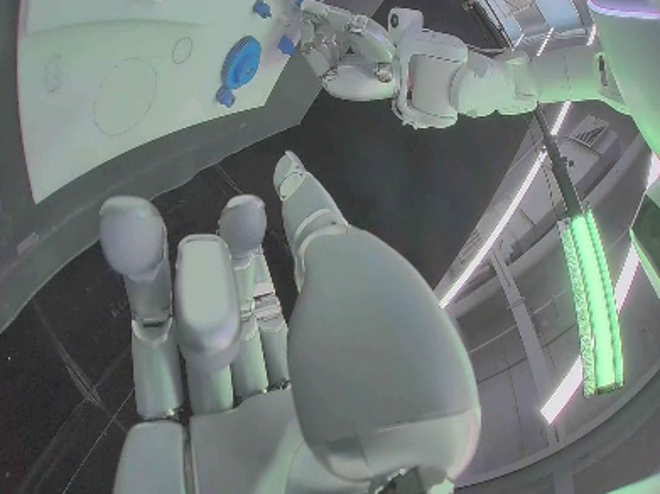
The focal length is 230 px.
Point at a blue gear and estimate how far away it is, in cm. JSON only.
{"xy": [240, 66], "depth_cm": 23.7}
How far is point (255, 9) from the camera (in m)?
0.195
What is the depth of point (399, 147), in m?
1.035
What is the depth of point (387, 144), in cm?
104.0
